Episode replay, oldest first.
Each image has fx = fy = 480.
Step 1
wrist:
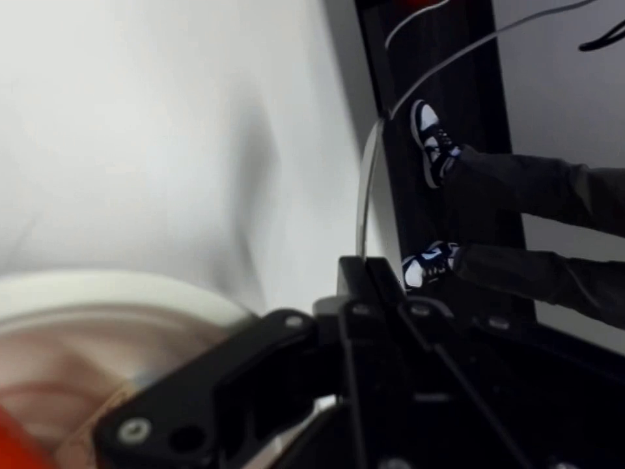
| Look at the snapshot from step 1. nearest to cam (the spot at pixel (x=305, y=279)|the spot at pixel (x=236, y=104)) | the spot at pixel (x=236, y=104) |
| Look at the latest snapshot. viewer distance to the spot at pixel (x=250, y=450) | 11 cm |
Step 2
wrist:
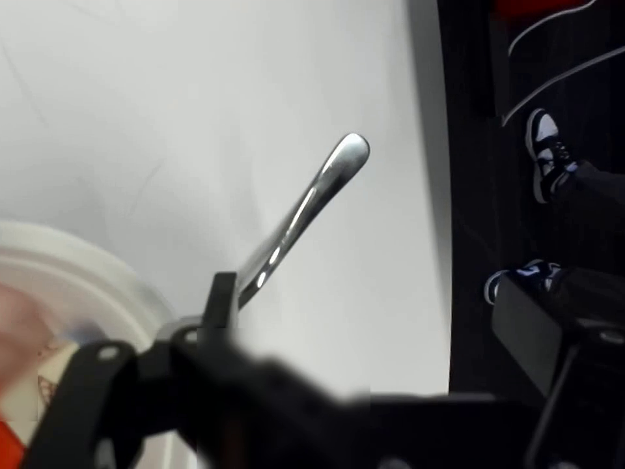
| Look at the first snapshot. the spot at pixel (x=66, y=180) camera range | 14 cm |
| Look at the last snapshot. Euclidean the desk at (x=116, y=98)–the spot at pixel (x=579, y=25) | 159 cm |
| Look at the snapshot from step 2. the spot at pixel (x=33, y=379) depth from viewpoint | 16 cm |
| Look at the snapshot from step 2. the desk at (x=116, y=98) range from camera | 19 cm |
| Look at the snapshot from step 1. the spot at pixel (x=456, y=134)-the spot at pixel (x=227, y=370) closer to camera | the spot at pixel (x=227, y=370) |
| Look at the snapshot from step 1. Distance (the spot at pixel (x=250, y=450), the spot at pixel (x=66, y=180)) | 10 cm |
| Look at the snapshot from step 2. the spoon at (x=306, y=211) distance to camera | 24 cm |
